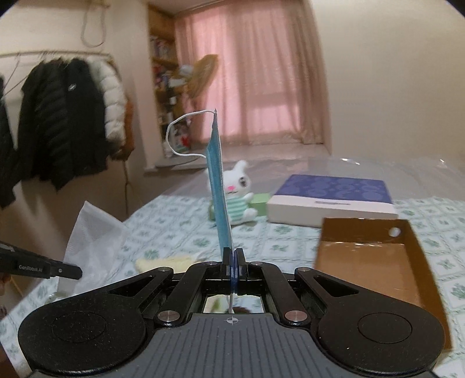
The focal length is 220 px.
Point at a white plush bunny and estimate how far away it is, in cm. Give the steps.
Pixel: (236, 181)
Endpoints: (232, 168), (244, 222)
Size in the image = √((244 − 232)² + (222 − 168)²) = 55 px
Physical size ≈ 15.5 cm
Depth = focal length × physical size / size in the image = 220 × 15.5 / 55 = 62.0 cm
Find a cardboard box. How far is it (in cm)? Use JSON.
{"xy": [305, 200], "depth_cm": 56.4}
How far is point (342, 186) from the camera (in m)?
0.615
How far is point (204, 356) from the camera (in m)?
0.042
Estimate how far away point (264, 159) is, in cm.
134.9
